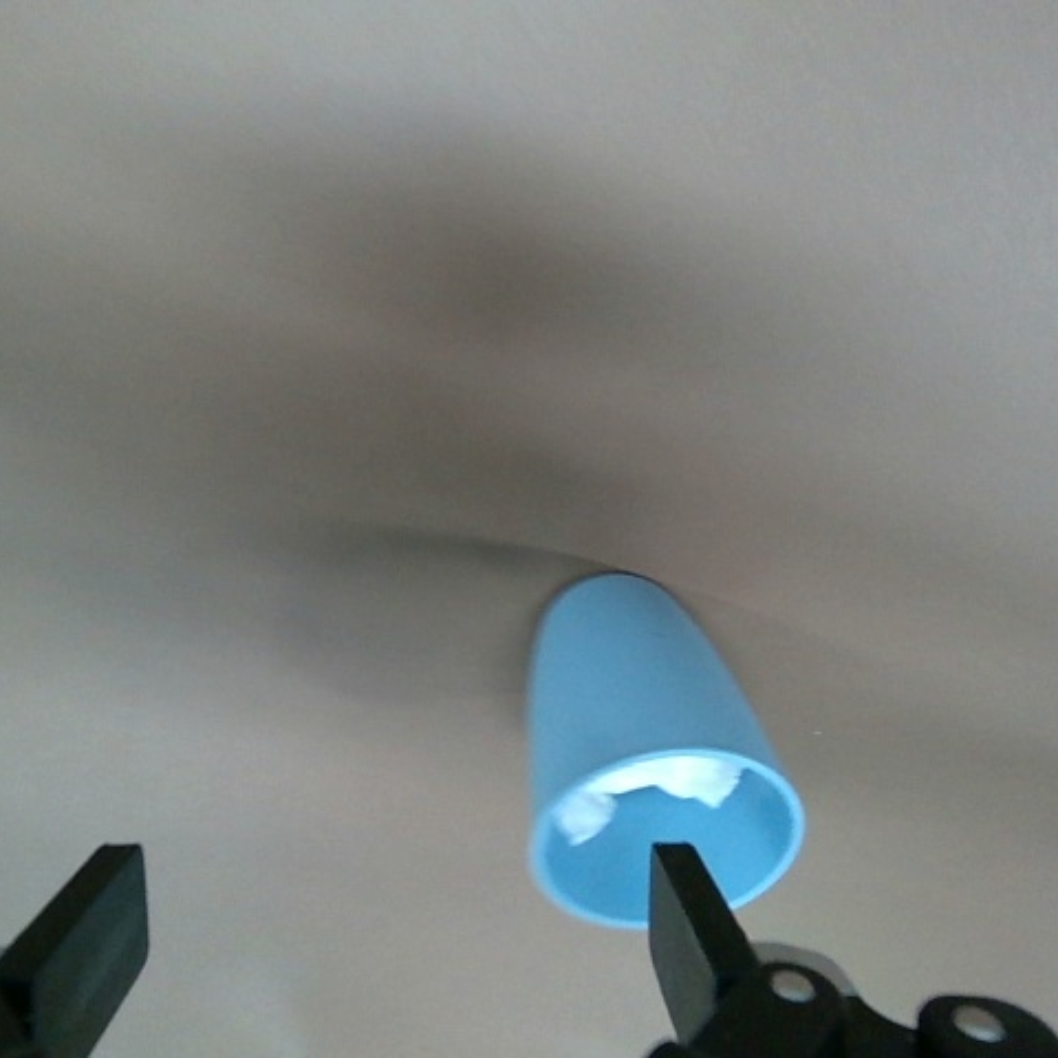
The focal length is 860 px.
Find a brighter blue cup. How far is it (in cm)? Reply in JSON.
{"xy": [651, 750], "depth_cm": 22.2}
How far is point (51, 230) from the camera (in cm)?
25.1
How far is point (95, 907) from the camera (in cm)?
12.9
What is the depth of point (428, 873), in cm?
41.4
